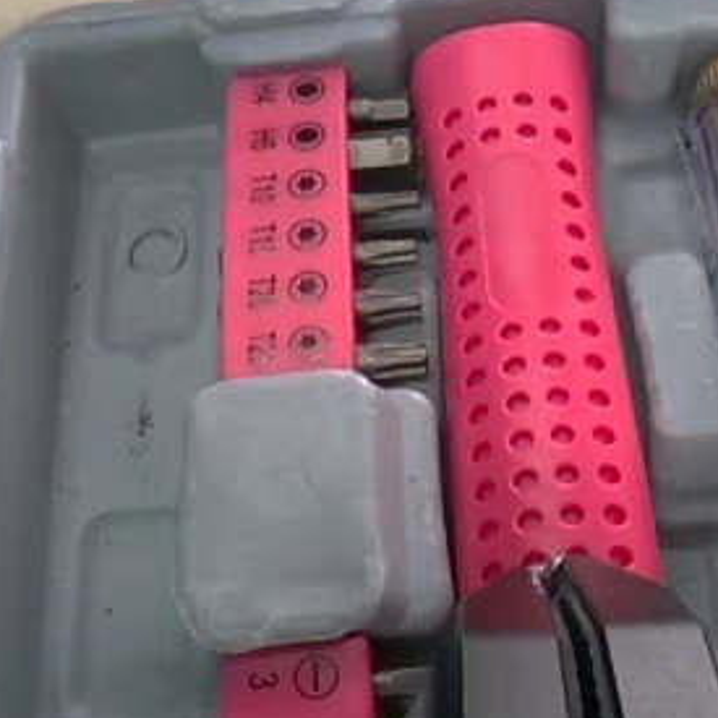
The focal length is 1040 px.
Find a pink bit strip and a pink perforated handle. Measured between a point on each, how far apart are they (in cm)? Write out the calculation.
Pink bit strip: at (296, 220), depth: about 13.0 cm
Pink perforated handle: at (526, 322), depth: about 11.9 cm
Difference across the image: about 3.2 cm
Depth difference = 13.0 - 11.9 = 1.1 cm
Straight-line distance = sqrt(difference across the image^2 + depth difference^2) = sqrt(3.2^2 + 1.1^2) = 3.4 cm
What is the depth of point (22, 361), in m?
0.129
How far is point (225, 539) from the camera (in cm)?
11.4
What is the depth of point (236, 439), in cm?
11.8
